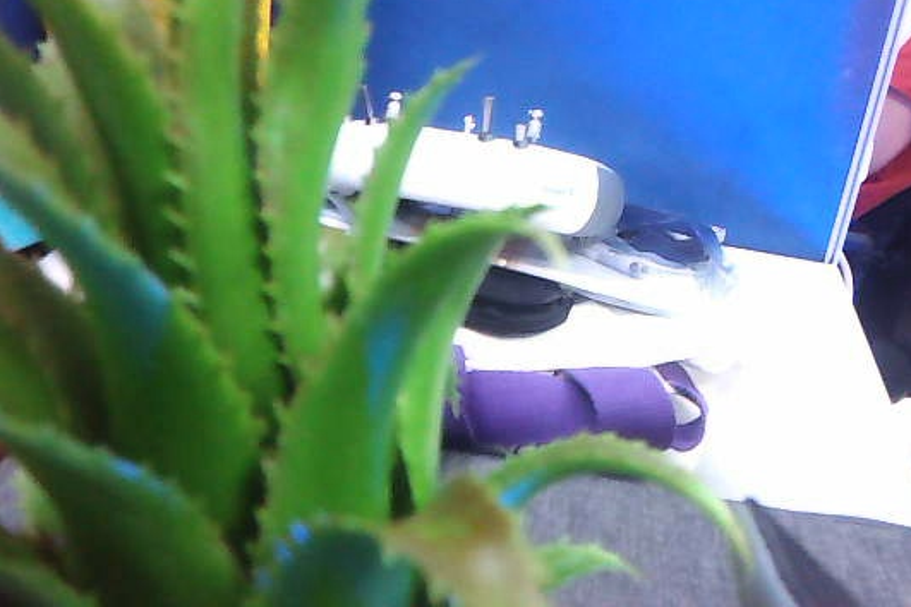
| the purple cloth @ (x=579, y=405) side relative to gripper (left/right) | Right |
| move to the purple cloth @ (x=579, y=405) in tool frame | Right by 0.038 m / down by 0.156 m / forward by 0.180 m |
